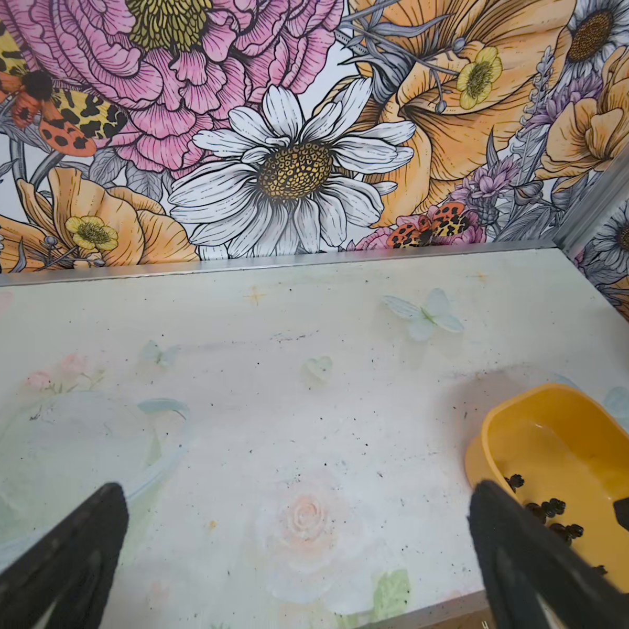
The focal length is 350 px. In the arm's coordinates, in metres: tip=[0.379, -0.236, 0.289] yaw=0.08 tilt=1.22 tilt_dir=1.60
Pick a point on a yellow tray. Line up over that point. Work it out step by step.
Yellow tray: pixel (552, 437)
Where the gripper would land: (256, 610)
Offset right in the picture ≈ 0.336 m
Offset up in the picture ≈ 0.146 m
Picture right, in the arm's axes = (cos(yaw), sin(yaw)) = (cos(0.08), sin(0.08)) = (0.997, 0.080)
Picture up, in the arm's axes = (-sin(yaw), cos(yaw)) = (-0.080, 0.997)
Move = offset right * picture right + offset up * picture up = 0.336 * (0.997, 0.080) + 0.146 * (-0.080, 0.997) = (0.323, 0.172) m
Target = tip + move = (0.379, -0.236) + (0.323, 0.172) = (0.702, -0.064) m
Distance to move = sqrt(0.323^2 + 0.172^2) = 0.366 m
Already lined up (within 0.02 m)? 0.366 >= 0.02, so no
